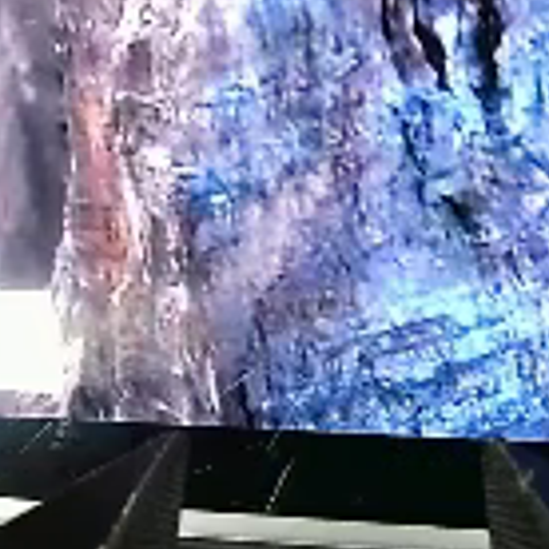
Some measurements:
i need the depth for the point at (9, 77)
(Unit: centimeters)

33.1 centimeters.

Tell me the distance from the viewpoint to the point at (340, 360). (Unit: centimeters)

34.1 centimeters.

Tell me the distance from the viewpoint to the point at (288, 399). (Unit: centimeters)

35.3 centimeters.

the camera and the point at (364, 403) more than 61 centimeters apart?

No.

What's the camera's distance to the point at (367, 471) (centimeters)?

37.3 centimeters.

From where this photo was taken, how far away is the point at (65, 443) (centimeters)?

38.4 centimeters.

